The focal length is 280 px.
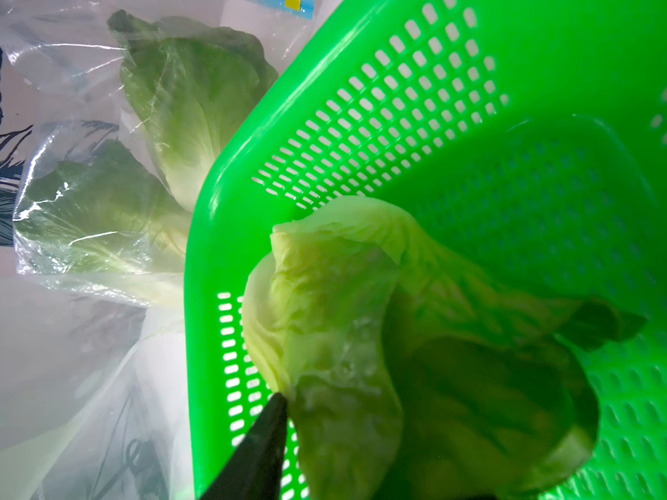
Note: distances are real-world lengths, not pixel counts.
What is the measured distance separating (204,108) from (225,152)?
4.45 inches

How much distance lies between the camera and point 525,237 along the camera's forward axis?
0.470ft

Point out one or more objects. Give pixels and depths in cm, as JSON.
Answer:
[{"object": "green tray", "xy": [506, 86], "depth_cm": 12.8}]

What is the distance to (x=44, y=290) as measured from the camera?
0.483 metres

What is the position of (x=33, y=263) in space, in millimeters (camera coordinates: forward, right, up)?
(278, -285, -12)

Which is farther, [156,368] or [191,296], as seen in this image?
[156,368]

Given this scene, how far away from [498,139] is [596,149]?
42 millimetres

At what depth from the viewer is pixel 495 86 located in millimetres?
129

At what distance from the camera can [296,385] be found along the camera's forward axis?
85mm

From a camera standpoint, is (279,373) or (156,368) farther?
(156,368)

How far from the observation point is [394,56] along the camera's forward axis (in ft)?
0.376

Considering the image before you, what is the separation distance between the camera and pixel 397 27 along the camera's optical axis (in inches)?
4.14

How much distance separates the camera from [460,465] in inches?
2.91

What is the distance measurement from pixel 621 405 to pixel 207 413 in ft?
0.665

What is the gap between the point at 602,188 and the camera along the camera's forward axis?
0.406ft

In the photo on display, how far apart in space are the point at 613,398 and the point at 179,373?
0.468m

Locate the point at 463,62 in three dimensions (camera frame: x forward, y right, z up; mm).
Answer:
(119, 57, 76)

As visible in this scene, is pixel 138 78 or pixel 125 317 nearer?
pixel 138 78
